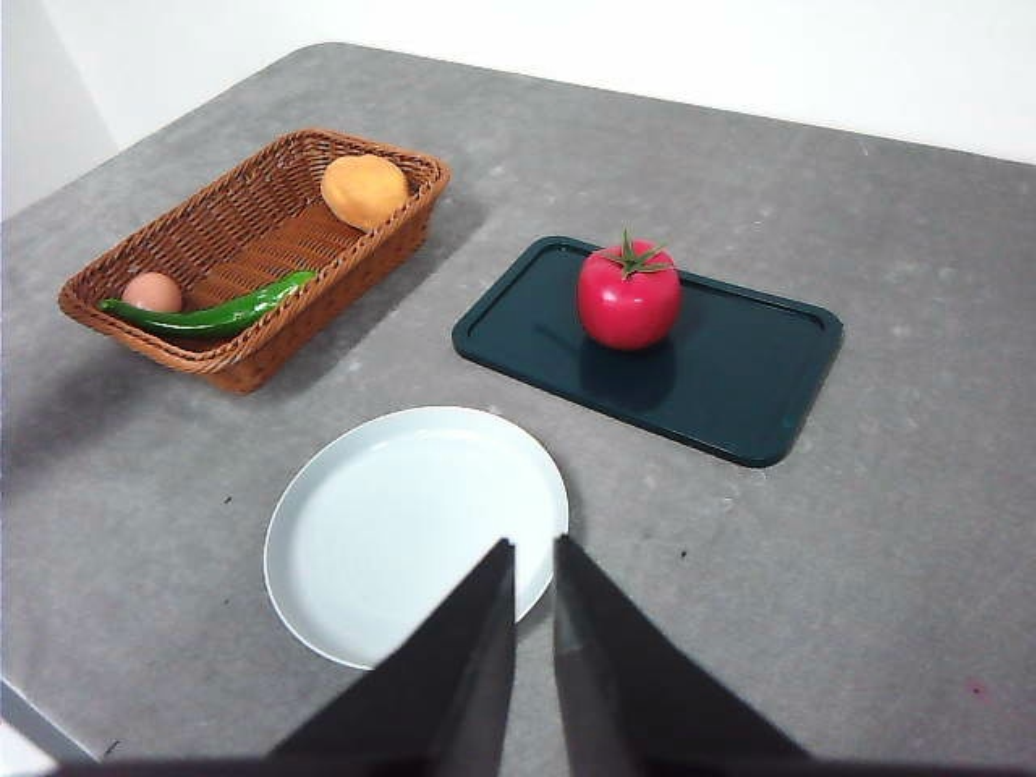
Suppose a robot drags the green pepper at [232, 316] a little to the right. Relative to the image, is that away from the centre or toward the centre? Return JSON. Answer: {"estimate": "toward the centre"}
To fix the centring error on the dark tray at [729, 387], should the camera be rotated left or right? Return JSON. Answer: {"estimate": "right"}
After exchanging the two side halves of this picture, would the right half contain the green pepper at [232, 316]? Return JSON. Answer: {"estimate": "yes"}
